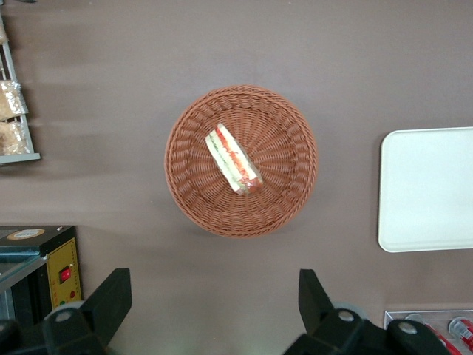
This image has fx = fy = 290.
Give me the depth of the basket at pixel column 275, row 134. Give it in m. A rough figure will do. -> Its depth is about 0.58 m.
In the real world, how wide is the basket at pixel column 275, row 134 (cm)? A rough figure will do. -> Just about 29 cm.
